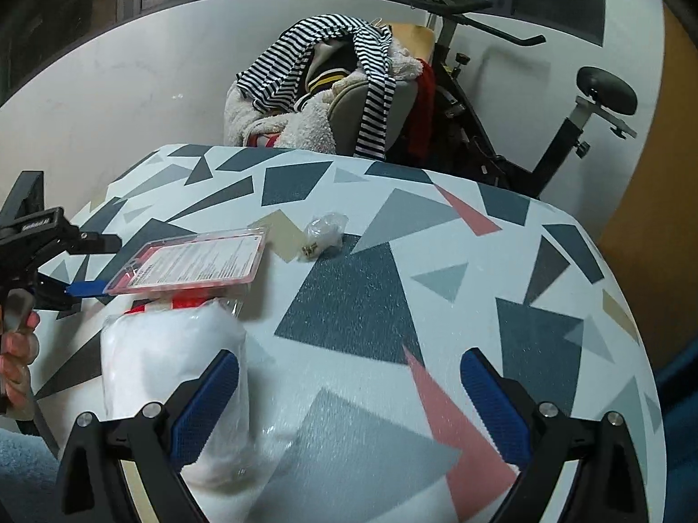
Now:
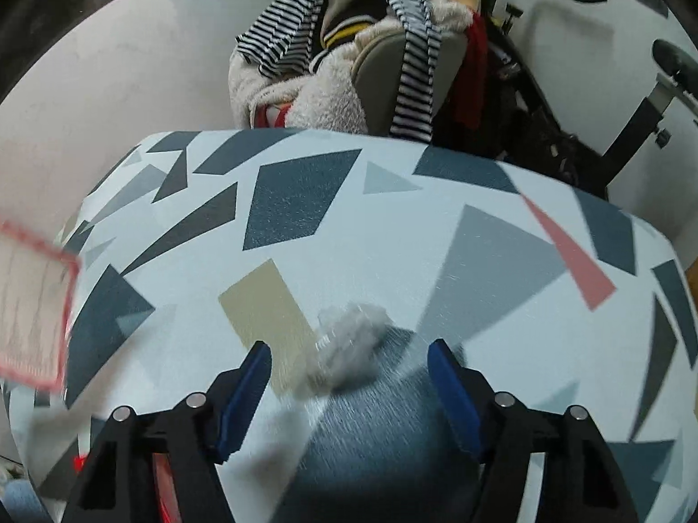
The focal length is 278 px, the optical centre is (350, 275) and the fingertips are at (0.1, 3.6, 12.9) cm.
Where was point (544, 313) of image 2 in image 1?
[441, 233]
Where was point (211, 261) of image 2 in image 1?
[239, 211]
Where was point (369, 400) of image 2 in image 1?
[337, 261]
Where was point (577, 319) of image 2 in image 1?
[467, 238]
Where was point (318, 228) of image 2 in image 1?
[307, 196]
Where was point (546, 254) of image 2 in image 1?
[447, 210]
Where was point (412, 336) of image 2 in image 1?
[360, 237]
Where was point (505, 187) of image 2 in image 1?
[424, 180]
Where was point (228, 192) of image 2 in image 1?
[246, 180]
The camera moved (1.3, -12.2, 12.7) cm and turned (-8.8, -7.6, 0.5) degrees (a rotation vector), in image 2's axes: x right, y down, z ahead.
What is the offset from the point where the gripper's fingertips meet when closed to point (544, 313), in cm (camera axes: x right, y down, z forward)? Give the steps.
Match in image 1: (441, 233)
Lens distortion: too large to triangulate
Depth by eye ≈ 15.5 cm
Right of the camera ≈ 13.3 cm
Down from the camera ≈ 2.6 cm
From the fingertips = (right, down, depth) - fingertips = (13.3, 2.6, 15.5) - (0.1, 3.6, 12.9) = (13.2, -1.0, 2.6) cm
Would closing now pinch that exact spot? no
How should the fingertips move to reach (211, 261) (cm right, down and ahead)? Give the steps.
Match in image 1: (239, 211)
Lens distortion: too large to triangulate
Depth by eye ≈ 20.3 cm
Right of the camera ≈ -11.2 cm
Down from the camera ≈ -1.1 cm
From the fingertips = (right, down, depth) - fingertips = (-11.2, -1.1, 20.3) - (0.1, 3.6, 12.9) = (-11.3, -4.7, 7.4) cm
Would closing now pinch that exact spot? no
